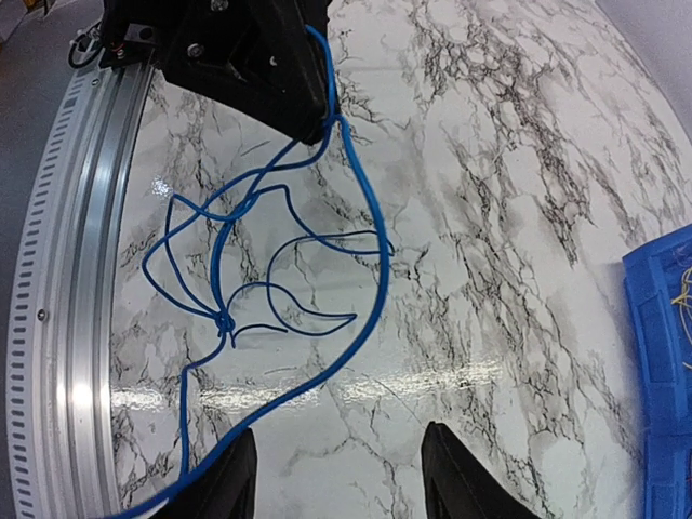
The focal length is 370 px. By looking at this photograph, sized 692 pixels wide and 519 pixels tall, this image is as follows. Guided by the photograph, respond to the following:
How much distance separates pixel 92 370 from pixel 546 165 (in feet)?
1.433

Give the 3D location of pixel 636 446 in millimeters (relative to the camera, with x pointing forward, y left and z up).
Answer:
(221, -259, -163)

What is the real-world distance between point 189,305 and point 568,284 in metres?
0.303

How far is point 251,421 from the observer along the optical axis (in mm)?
233

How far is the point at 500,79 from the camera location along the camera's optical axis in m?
0.352

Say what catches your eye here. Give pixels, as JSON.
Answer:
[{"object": "blue cable", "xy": [222, 321]}]

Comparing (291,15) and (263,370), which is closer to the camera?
(291,15)

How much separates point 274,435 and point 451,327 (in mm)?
146

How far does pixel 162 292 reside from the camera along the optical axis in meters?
0.263

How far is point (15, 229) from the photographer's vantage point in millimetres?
283

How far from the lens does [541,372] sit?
24.7cm

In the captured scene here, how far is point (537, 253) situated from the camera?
0.280 meters

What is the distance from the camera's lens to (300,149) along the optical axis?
309mm

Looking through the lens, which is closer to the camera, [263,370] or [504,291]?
[263,370]

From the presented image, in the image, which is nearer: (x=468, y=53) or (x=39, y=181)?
(x=39, y=181)

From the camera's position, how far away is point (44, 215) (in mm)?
288

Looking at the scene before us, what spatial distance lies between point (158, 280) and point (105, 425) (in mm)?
123

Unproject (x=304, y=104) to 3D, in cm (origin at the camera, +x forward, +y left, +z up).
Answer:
(11.4, 1.1, 5.0)
